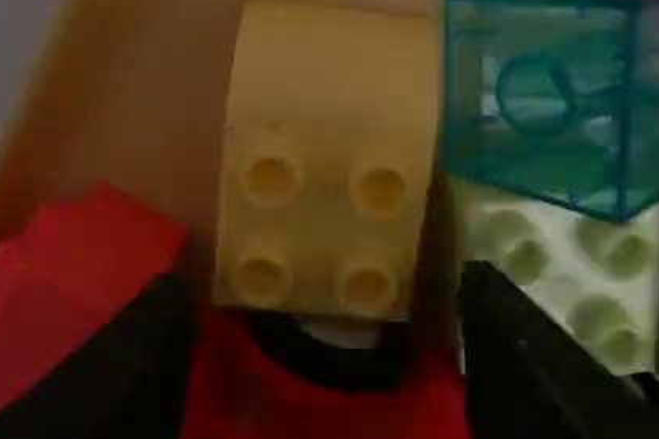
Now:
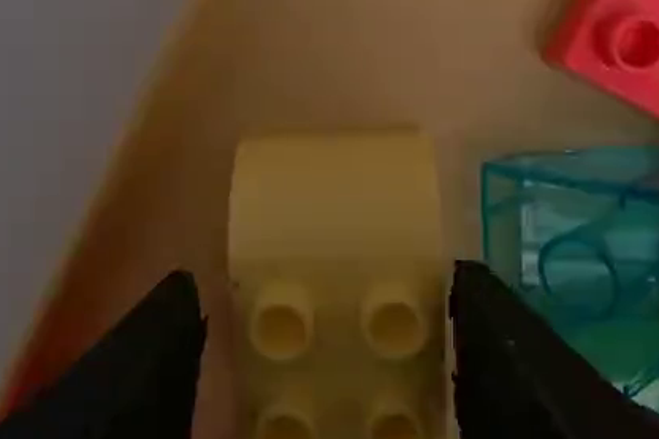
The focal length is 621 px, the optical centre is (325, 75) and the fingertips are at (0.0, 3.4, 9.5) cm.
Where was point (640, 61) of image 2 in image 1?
out of view
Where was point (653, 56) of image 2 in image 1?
out of view
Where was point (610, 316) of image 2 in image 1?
[562, 129]
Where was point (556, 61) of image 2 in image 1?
out of view
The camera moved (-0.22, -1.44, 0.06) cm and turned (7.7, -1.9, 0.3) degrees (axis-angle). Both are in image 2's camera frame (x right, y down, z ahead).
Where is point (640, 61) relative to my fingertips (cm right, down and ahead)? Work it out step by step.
In image 1: out of view, so can't triangulate
Depth ~ 9.8 cm
Right of the camera = (x - centre x) * depth / focal length = (640 - 325) * 9.8 / 621 = 5.0 cm
Down from the camera = (y - centre y) * depth / focal length = (61 - 75) * 9.8 / 621 = -0.2 cm
From the fingertips = (right, down, depth) - fingertips = (5.0, -0.2, 9.8) - (0.0, 3.4, 9.5) = (5.0, -3.6, 0.3) cm
Would the fingertips close on that exact spot? no
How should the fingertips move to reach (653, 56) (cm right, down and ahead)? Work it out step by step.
In image 1: out of view, so can't triangulate
Depth ~ 9.7 cm
Right of the camera = (x - centre x) * depth / focal length = (653 - 325) * 9.7 / 621 = 5.1 cm
Down from the camera = (y - centre y) * depth / focal length = (56 - 75) * 9.7 / 621 = -0.3 cm
From the fingertips = (right, down, depth) - fingertips = (5.1, -0.3, 9.7) - (0.0, 3.4, 9.5) = (5.1, -3.7, 0.2) cm
Would the fingertips close on that exact spot? no
